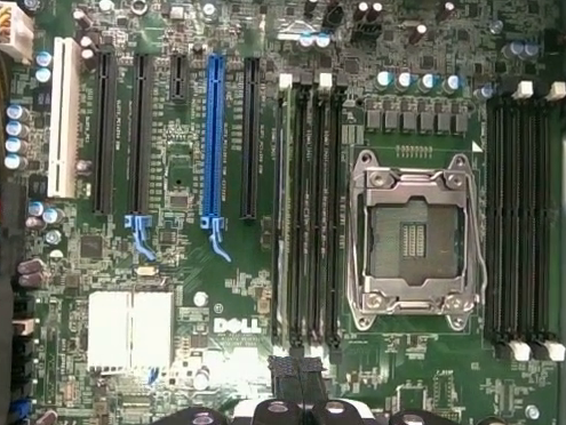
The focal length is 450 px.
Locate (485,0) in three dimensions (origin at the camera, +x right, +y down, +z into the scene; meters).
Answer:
(0.122, -0.128, 0.269)

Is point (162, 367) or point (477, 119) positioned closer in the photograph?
point (162, 367)

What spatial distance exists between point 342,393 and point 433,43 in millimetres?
212

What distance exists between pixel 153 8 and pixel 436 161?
0.186 meters

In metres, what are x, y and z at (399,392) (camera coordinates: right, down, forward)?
(0.067, 0.104, 0.263)

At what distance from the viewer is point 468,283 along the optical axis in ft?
0.865

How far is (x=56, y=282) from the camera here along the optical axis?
0.248 metres

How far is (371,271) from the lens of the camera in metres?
0.259

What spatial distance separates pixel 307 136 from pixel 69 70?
0.440ft

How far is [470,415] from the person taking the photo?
0.873 ft

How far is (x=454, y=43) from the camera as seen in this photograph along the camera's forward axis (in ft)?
0.877

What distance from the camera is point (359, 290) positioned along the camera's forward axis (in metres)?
0.258

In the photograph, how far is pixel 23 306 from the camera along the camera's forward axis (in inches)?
9.45

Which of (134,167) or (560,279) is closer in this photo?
(134,167)

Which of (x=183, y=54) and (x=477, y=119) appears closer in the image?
(x=183, y=54)

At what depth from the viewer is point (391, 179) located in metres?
0.260

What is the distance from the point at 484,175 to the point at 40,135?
0.844ft

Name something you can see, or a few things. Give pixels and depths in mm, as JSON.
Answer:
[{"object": "motherboard", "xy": [184, 257], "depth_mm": 254}]
